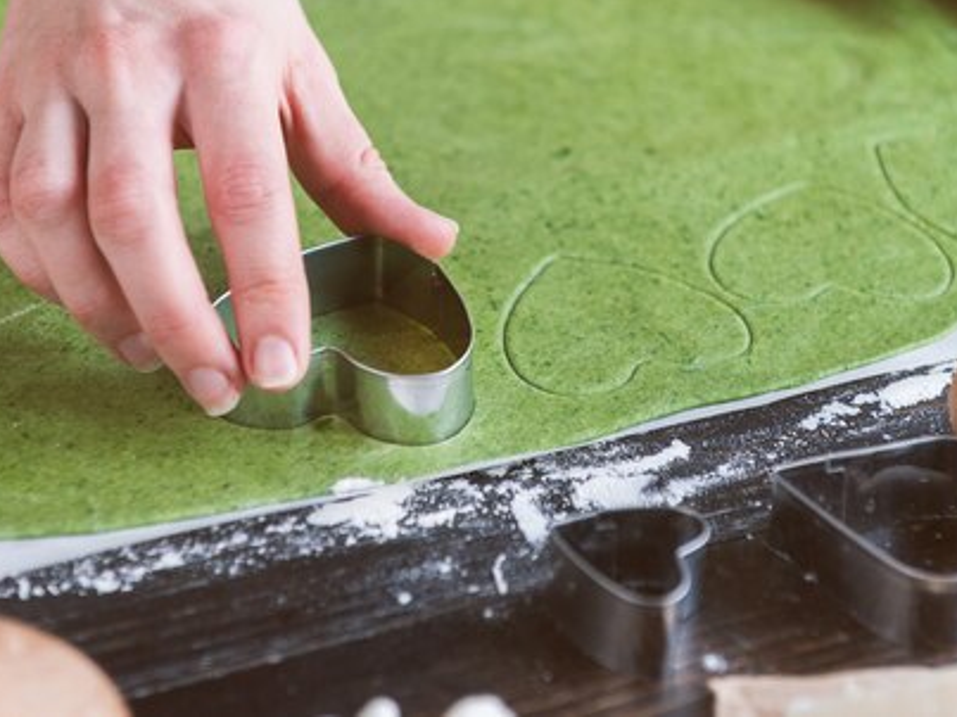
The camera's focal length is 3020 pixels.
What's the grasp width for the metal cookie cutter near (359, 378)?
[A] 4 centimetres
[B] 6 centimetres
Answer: B
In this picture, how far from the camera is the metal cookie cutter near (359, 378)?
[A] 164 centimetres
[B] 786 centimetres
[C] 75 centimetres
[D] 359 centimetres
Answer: C
